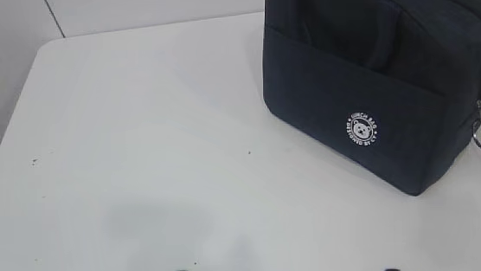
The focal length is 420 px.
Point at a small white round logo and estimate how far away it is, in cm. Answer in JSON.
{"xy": [364, 129], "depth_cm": 40.9}
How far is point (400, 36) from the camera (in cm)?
33.4
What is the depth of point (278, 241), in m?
0.401
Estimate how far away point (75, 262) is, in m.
0.398
